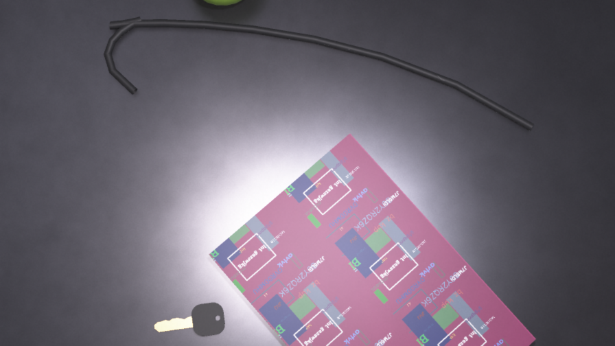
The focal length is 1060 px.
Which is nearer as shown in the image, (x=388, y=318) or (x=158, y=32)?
(x=388, y=318)

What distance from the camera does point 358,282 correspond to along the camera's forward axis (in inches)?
32.72

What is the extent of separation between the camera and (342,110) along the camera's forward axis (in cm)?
87.0

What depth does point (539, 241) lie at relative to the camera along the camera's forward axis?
2.790 ft

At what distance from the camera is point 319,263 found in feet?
2.735

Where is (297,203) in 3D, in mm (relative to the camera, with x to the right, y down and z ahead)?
(-8, 24, 843)

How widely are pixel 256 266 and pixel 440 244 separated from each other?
14.6cm

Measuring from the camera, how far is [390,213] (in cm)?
84.2

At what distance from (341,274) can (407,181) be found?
94mm

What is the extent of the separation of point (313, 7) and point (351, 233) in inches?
7.61

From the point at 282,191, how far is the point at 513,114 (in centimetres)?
19.8

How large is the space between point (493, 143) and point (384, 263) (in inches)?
5.34

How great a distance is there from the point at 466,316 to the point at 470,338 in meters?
0.017

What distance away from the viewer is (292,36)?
2.871 feet

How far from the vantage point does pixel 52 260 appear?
33.30 inches

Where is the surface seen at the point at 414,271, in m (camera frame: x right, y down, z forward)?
(0.084, 0.077, 0.833)

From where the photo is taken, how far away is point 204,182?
85.8 cm

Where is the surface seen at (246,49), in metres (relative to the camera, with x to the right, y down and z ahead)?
(-0.051, -0.102, 0.879)

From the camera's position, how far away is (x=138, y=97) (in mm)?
871
